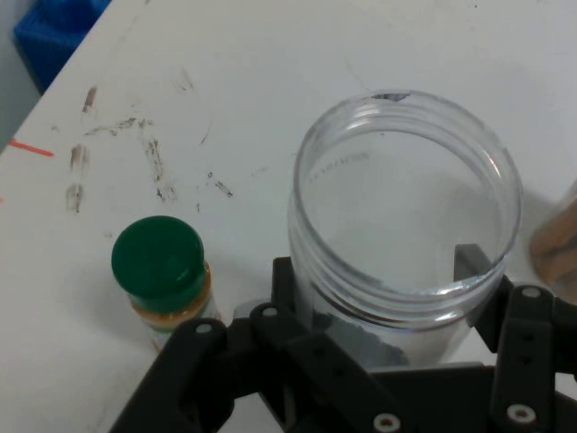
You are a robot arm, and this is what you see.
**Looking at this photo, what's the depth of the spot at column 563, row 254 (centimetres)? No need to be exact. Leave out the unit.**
30

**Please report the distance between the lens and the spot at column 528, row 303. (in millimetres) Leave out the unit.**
143

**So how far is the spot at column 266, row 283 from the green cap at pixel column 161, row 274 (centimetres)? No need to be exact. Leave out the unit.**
12

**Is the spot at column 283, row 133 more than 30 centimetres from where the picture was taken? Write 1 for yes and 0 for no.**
1

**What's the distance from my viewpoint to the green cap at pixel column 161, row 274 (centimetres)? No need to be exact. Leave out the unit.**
22

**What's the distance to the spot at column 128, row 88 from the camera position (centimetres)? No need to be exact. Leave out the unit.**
40

